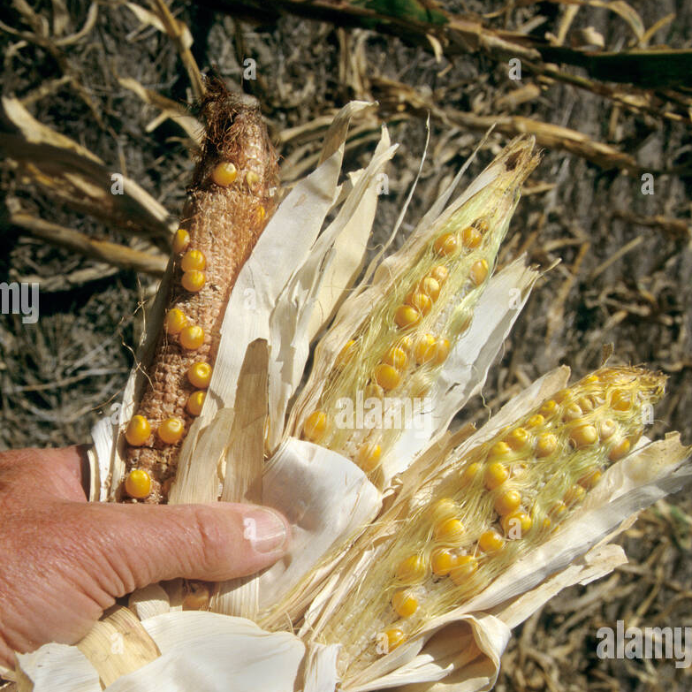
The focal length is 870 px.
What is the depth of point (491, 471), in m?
0.25
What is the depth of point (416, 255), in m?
0.27
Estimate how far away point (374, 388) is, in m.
0.26
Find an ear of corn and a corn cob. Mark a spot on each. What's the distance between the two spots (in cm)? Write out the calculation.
Ear of corn: pixel (496, 509), depth ≈ 25.4 cm
Corn cob: pixel (199, 286), depth ≈ 24.6 cm
Difference in the image plane ≈ 10.6 cm
Depth difference = 25.4 - 24.6 = 0.8 cm
Distance = √(difference in the image plane² + depth difference²) = √(10.6² + 0.8²) = 10.6 cm
